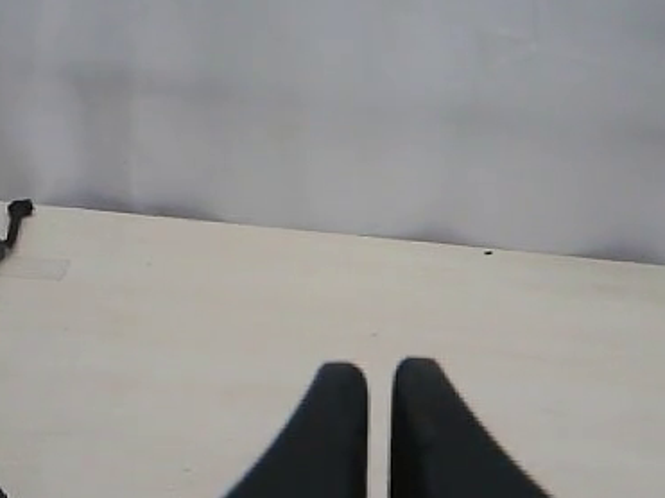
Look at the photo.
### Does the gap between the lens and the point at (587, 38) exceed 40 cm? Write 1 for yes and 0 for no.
1

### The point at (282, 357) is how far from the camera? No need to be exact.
Somewhere near 56 cm.

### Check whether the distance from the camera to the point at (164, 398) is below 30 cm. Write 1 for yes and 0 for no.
0

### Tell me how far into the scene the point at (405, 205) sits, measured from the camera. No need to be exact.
Estimated at 75 cm.

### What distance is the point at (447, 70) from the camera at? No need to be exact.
70 cm.

